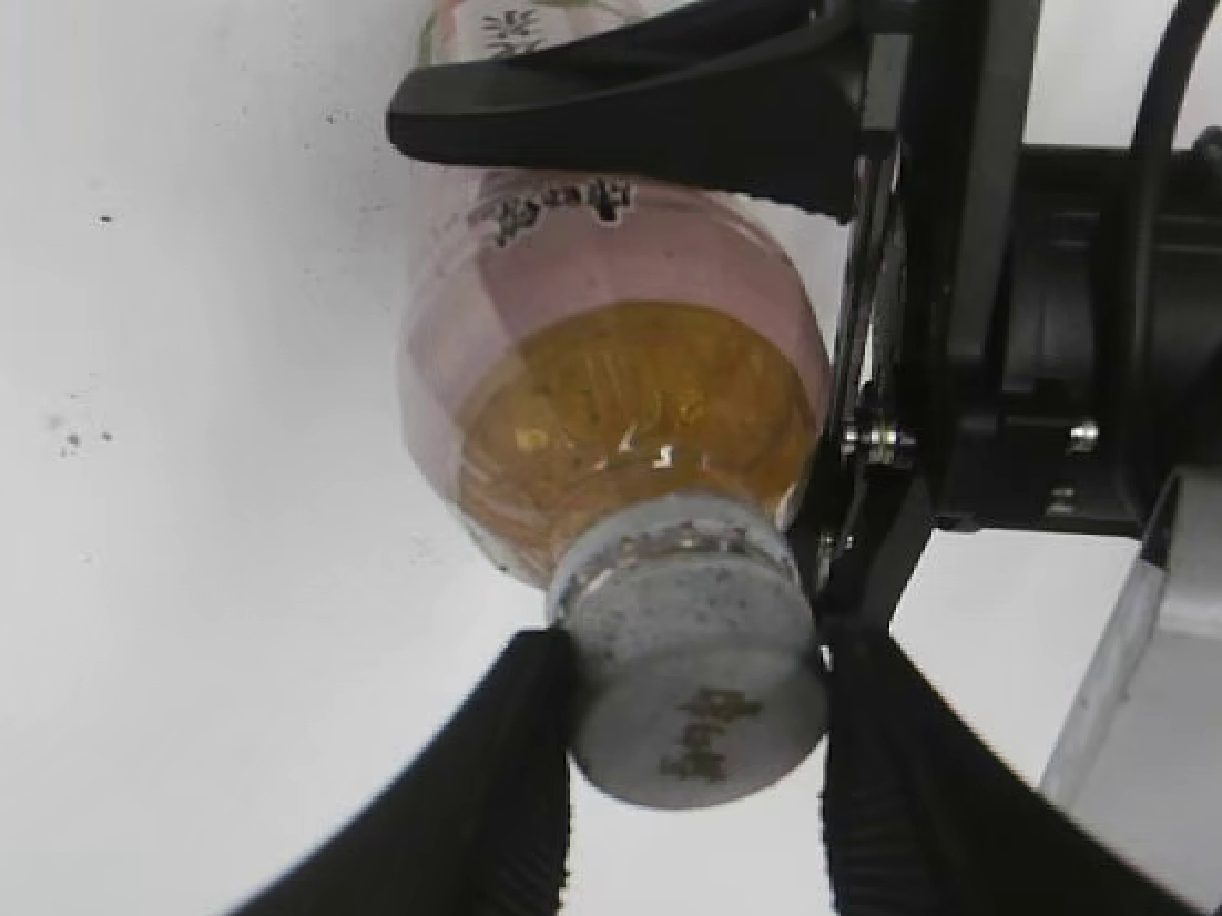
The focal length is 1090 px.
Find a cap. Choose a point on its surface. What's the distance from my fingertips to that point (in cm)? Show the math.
Where the fingertips would meet: pixel (704, 719), depth ≈ 12.1 cm
Cap: pixel (693, 657), depth ≈ 11.1 cm
Forward = object depth − fingertip depth = 11.1 − 12.1 = -1.0 cm
Right of the fingertips ≈ -0.1 cm
Down from the fingertips ≈ -0.8 cm
Total distance = √(forward² + right² + down²) = √((-1.0)² + (-0.1)² + (-0.8)²) = 1.3 cm
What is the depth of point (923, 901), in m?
0.08
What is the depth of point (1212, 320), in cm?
16.0
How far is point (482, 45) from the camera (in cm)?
23.0
